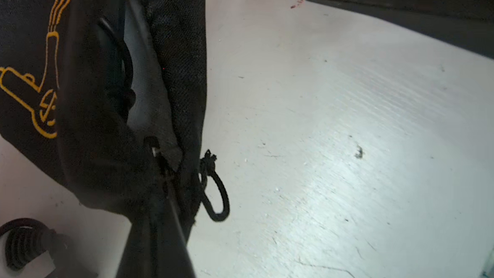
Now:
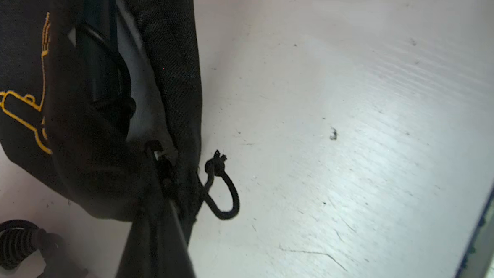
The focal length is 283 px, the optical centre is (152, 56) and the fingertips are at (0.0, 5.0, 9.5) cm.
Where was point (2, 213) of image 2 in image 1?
[4, 206]
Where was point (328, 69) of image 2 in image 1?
[357, 87]
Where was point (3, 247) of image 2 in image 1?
[12, 246]
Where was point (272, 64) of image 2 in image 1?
[301, 78]
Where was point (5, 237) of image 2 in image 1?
[13, 237]
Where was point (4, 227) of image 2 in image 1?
[12, 225]
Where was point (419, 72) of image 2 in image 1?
[446, 98]
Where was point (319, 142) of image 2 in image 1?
[344, 160]
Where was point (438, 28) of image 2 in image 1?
[467, 57]
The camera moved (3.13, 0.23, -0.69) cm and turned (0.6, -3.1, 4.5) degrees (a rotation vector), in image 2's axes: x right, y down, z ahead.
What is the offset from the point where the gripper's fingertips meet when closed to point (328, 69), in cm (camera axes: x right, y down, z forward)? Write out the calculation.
Match in image 1: (357, 87)
Lens distortion: small
Without the rotation = (357, 87) rotated by (-0.6, 3.1, -4.5) degrees = (384, 74)
Parallax in x = 384 - 328 = 56 px
Pixels from centre = 384 - 152 = 232 px
Depth = (focal length × move right - pixels from centre × move ahead) / parallax = (283 × 3.13 - 232 × (-0.69)) / 56 = (885.79 - (-160.08)) / 56 = 1045.87 / 56 = 18.7 cm
Right of the camera = (x - centre x) × depth / focal length = (328 - 152) × 18.7 / 283 = 11.6 cm
Down from the camera = (y - centre y) × depth / focal length = (69 - 56) × 18.7 / 283 = 0.9 cm
From the fingertips = (right, down, depth) - fingertips = (11.6, 0.9, 18.7) - (0.0, 5.0, 9.5) = (11.6, -4.1, 9.2) cm
Between the fingers? no
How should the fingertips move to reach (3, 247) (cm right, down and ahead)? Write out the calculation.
Match in image 1: (12, 246)
Lens distortion: small
Without the rotation = (12, 246) rotated by (-0.6, 3.1, -4.5) degrees = (45, 255)
Parallax in x = 45 - 3 = 42 px
Pixels from centre = 45 - 152 = -107 px
Depth = (focal length × move right - pixels from centre × move ahead) / parallax = (283 × 3.13 - (-107) × (-0.69)) / 42 = (885.79 - 73.83) / 42 = 811.96 / 42 = 19.3 cm
Right of the camera ≈ -10.2 cm
Down from the camera ≈ 12.2 cm
From the fingertips = (right, down, depth) - fingertips = (-10.2, 12.2, 19.3) - (0.0, 5.0, 9.5) = (-10.2, 7.2, 9.8) cm
Between the fingers? no
